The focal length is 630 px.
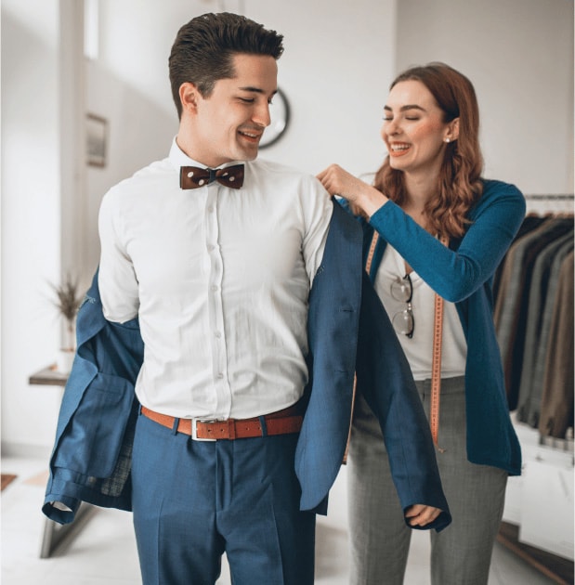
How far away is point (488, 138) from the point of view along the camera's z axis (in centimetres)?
443

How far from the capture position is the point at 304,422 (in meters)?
1.22

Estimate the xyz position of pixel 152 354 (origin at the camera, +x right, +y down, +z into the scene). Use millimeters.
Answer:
(-274, 126, 1275)

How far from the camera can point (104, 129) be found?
3926 mm

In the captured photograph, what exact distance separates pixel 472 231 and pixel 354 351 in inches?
19.3

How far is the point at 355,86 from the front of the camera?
162 inches

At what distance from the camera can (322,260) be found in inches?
49.1

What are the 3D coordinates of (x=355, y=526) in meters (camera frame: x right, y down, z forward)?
(0.18, 0.61, 1.62)

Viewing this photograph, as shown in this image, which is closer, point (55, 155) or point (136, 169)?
point (55, 155)

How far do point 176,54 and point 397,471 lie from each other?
935 millimetres

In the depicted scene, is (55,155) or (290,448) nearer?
(290,448)

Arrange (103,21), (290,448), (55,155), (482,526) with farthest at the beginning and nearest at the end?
1. (103,21)
2. (55,155)
3. (482,526)
4. (290,448)

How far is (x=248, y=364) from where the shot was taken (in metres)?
1.22

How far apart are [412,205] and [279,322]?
2.14ft

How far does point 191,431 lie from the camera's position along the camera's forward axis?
1224 millimetres

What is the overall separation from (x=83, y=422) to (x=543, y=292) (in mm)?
2292

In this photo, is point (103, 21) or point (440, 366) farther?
point (103, 21)

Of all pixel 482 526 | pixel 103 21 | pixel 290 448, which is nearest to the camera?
pixel 290 448

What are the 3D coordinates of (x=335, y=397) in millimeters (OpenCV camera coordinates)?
(91, 199, 1185)

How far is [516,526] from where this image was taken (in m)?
2.73

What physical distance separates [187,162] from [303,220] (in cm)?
26

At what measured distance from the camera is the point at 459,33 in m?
4.41

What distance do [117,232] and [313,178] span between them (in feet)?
1.35
